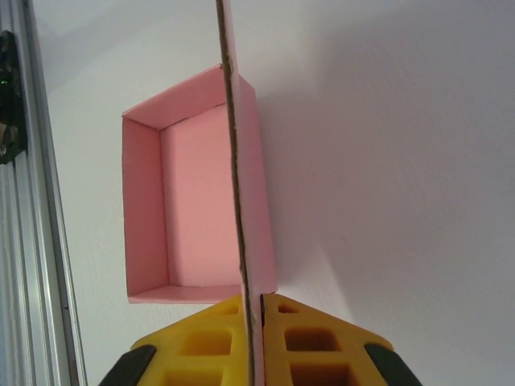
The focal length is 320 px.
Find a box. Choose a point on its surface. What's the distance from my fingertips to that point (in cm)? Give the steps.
Where the fingertips would meet: pixel (262, 311), depth ≈ 9.4 cm
Box: pixel (185, 244), depth ≈ 24.0 cm
Ahead = object depth - fingertip depth = 24.0 - 9.4 = 14.6 cm
Right of the fingertips ≈ -5.7 cm
Down from the fingertips ≈ 0.4 cm
Total distance = √(ahead² + right² + down²) = √(14.6² + (-5.7)² + 0.4²) = 15.7 cm
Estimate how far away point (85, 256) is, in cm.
32.0
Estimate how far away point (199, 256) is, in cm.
23.2
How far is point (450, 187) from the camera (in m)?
0.181
